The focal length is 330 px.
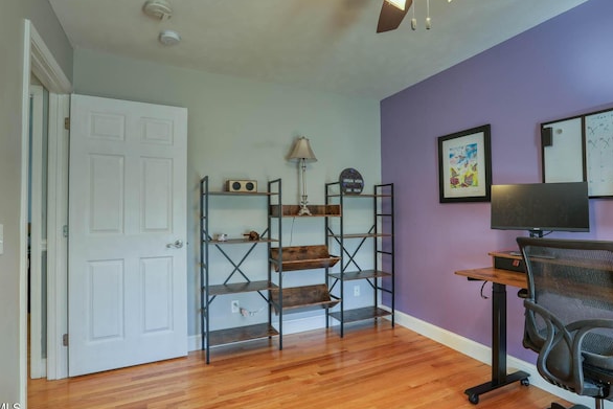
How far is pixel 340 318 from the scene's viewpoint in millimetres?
3171

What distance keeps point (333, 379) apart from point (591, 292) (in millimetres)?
1655

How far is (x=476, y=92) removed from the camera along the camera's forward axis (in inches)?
108

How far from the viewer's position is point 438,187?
10.1ft

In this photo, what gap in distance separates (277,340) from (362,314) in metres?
0.93

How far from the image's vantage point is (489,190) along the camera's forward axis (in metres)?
2.63

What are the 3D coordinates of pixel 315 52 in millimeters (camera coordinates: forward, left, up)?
(2618, -69, 1214)

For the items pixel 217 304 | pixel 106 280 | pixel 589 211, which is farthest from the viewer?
pixel 217 304

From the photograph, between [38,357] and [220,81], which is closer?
[38,357]

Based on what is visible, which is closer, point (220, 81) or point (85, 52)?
point (85, 52)

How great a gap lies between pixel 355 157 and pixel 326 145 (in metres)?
0.37

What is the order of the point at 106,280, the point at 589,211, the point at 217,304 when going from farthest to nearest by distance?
the point at 217,304
the point at 106,280
the point at 589,211

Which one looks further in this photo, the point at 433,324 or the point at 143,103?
the point at 433,324

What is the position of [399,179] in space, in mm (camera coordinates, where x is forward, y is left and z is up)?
(3531, -991, 269)

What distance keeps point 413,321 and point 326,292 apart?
3.03 feet

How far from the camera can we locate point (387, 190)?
3.68m

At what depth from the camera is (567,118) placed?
84.5 inches

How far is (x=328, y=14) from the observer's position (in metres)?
2.10

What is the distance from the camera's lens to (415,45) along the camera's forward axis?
8.34 ft

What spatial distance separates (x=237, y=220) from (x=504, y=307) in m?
2.19

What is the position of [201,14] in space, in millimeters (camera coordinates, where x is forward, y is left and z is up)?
(2077, 675, 1218)

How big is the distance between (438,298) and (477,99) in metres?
1.78

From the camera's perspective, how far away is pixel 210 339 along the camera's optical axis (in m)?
2.71
